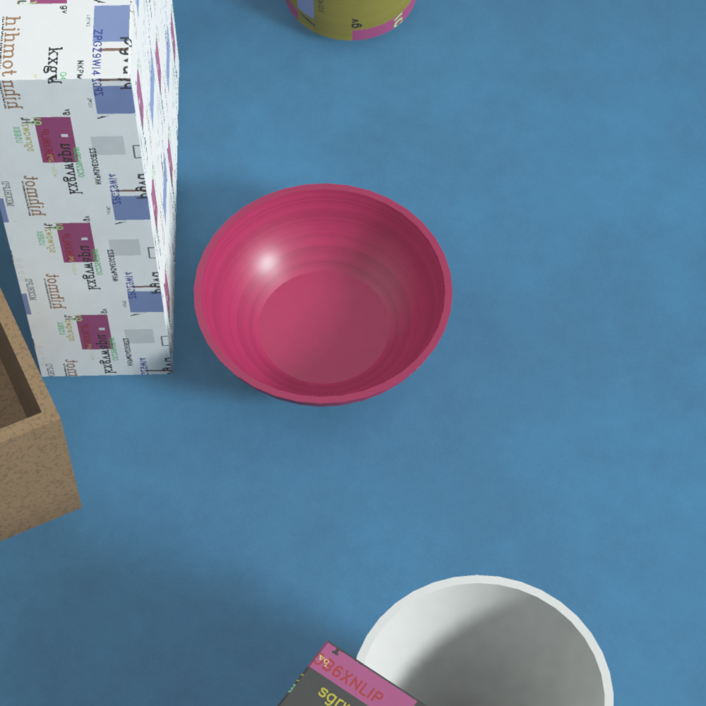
Q1. The point at (x=180, y=198) vs the point at (x=78, y=249), which is nearer the lens?
A1. The point at (x=78, y=249) is closer.

Q2. Looking at this photo, what's the depth of the point at (x=590, y=702) in cm?
A2. 76 cm.

Q3. I'd like to know the distance between the bowl seen at (x=322, y=294) and the point at (x=323, y=313). (in cm)
A3. 1 cm

Q4. the depth at the point at (x=639, y=330) in cm?
A4. Somewhere near 92 cm.

Q5. Which of the point at (x=116, y=202) or the bowl seen at (x=322, y=294) is the shorter distance from the camera?
A5. The point at (x=116, y=202) sits closer.

Q6. How far back from the lens is the point at (x=178, y=314) in cm?
A6. Its depth is about 92 cm.

